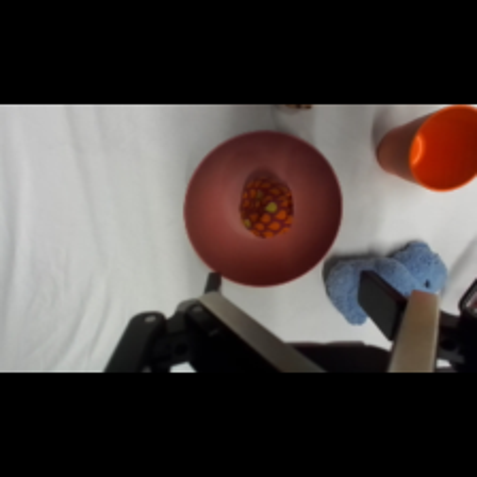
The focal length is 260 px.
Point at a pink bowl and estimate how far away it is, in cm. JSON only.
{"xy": [216, 231], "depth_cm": 32.1}
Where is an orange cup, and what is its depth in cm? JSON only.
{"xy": [437, 152], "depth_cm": 29.3}
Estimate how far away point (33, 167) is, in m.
0.318
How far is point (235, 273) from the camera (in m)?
0.308
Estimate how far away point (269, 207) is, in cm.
28.8
